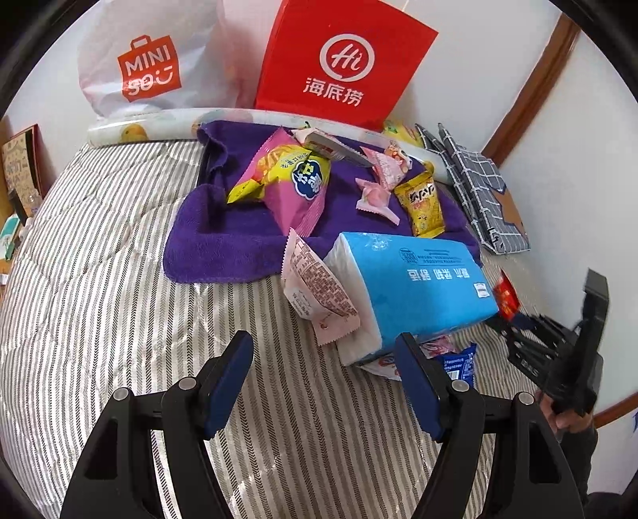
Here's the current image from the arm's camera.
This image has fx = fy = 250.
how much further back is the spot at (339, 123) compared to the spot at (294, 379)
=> about 0.166 metres
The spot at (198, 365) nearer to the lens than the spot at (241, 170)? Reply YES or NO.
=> YES
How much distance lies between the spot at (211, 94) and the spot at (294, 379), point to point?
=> about 0.359 metres
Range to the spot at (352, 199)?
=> about 0.291 metres
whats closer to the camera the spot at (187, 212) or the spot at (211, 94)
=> the spot at (187, 212)
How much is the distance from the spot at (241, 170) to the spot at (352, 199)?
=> about 0.138 metres
